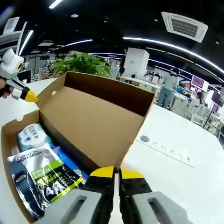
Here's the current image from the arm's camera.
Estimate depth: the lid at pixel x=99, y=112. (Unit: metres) It's about 0.212 metres away.
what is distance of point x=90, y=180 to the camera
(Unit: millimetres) Roughly 70 millimetres.
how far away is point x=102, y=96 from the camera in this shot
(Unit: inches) About 9.4 inches from the camera.
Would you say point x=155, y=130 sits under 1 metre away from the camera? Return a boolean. True
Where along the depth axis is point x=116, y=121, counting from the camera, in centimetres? Roughly 19.2 centimetres.
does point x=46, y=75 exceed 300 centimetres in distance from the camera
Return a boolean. True
